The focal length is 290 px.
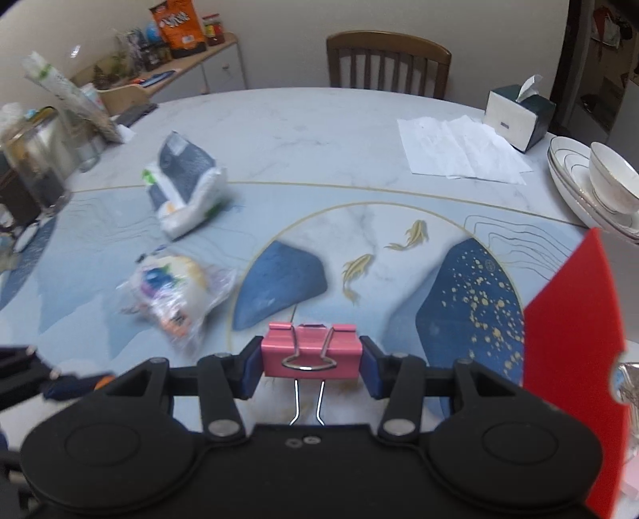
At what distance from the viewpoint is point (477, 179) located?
0.311 m

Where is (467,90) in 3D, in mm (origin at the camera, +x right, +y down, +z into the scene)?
(611, -722, 896)

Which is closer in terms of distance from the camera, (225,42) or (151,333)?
(151,333)

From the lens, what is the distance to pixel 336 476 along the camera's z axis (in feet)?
0.145

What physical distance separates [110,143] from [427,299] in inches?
24.95

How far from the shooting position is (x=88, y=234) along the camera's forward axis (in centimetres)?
31.1

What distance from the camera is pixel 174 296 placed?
7.83 inches

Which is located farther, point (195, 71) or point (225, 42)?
point (225, 42)

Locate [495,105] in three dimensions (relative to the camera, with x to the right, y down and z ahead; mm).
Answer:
(280, -257, 339)

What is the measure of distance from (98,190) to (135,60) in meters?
0.725

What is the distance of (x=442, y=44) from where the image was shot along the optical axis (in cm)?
77.3

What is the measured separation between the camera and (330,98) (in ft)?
1.500

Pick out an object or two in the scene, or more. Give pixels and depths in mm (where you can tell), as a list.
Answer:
- red box (575,359)
- pink binder clip (312,355): 128 mm

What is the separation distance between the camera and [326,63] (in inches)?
37.32

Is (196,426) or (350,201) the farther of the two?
(350,201)

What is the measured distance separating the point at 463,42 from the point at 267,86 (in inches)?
32.00

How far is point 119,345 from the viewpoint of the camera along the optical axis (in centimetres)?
22.0

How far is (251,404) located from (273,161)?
0.280 m
